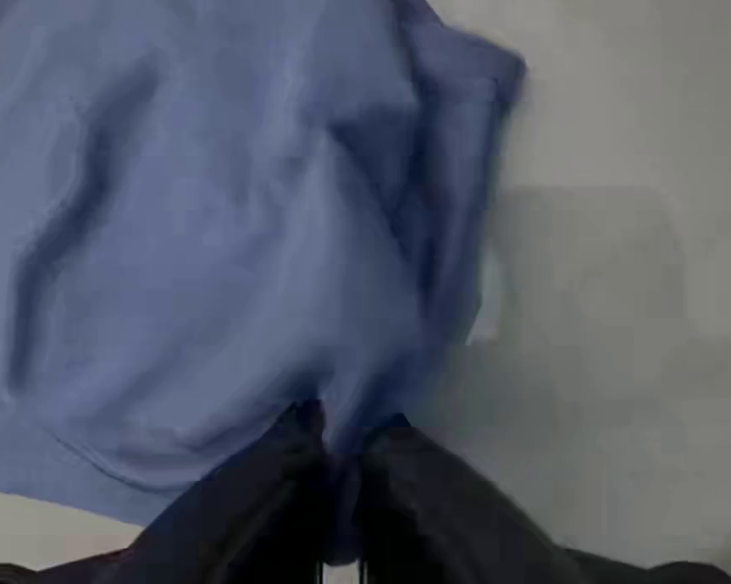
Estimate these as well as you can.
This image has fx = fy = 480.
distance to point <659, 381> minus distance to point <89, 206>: -79 mm
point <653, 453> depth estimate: 113 mm
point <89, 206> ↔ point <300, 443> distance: 167 mm
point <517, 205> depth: 136 mm
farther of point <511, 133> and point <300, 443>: Point <511, 133>
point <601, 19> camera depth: 130 mm
